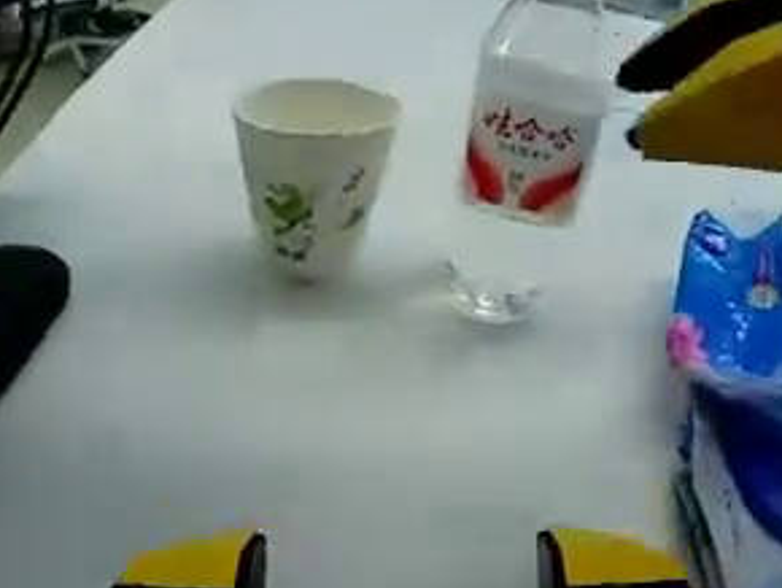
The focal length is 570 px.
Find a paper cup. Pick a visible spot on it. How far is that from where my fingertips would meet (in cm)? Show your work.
Where the fingertips would meet: pixel (391, 506), depth ≈ 12.4 cm
Paper cup: pixel (316, 136), depth ≈ 21.3 cm
Ahead = object depth - fingertip depth = 21.3 - 12.4 = 8.9 cm
Right of the fingertips ≈ -3.1 cm
Down from the fingertips ≈ -10.9 cm
Total distance = sqrt(ahead^2 + right^2 + down^2) = sqrt(8.9^2 + (-3.1)^2 + (-10.9)^2) = 14.4 cm
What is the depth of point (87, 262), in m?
0.258
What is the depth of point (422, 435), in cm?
20.9
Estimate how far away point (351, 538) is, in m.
0.173
